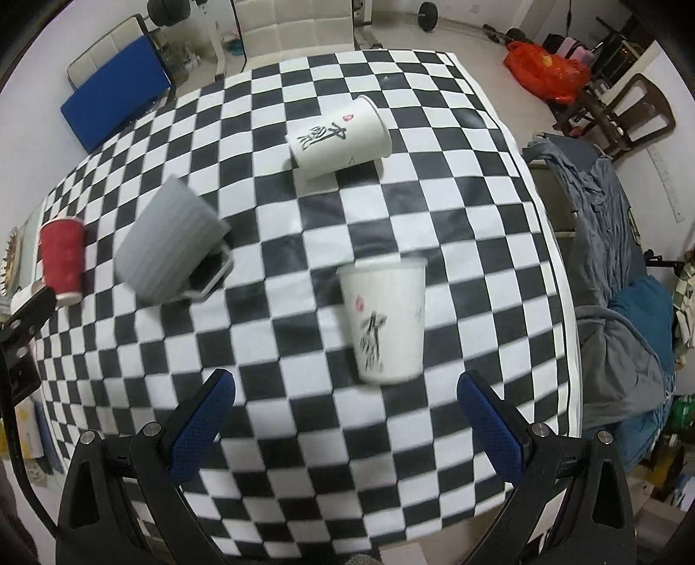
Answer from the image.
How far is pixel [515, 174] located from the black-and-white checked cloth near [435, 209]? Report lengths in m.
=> 0.145 metres.
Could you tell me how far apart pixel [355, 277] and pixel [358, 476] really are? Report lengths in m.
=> 0.205 metres.
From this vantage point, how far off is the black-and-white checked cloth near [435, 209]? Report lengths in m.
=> 0.267 metres.
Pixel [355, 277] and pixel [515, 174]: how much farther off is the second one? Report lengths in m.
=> 0.081 metres.
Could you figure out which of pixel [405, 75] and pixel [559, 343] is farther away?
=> Pixel [405, 75].
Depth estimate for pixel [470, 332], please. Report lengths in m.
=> 0.252 metres.
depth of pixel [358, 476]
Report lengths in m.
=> 0.233 metres.
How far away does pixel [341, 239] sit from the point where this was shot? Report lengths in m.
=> 0.261 metres.
